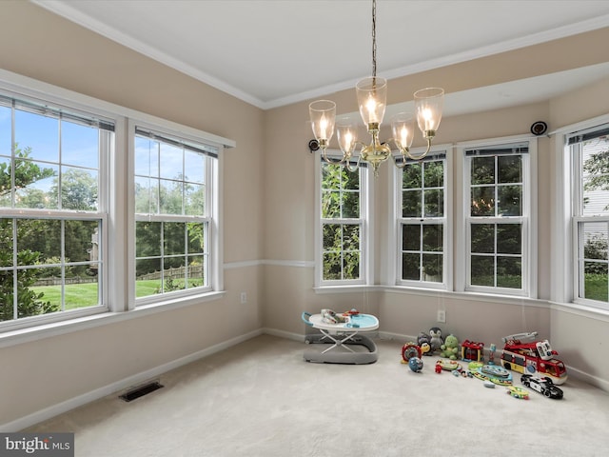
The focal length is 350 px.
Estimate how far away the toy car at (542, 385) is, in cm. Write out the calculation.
Edge pixels: (522, 374), (563, 396)
Real size ≈ 35.5 cm
Size in the image = √((563 - 522)² + (396 - 374)²) = 47 px
Distance = focal length × real size / size in the image = 350 × 35.5 / 47 = 264.4 cm
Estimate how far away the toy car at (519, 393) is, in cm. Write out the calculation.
Edge pixels: (507, 389), (529, 396)
Real size ≈ 17.3 cm
Size in the image = √((529 - 507)² + (396 - 389)²) = 23 px
Distance = focal length × real size / size in the image = 350 × 17.3 / 23 = 263.3 cm
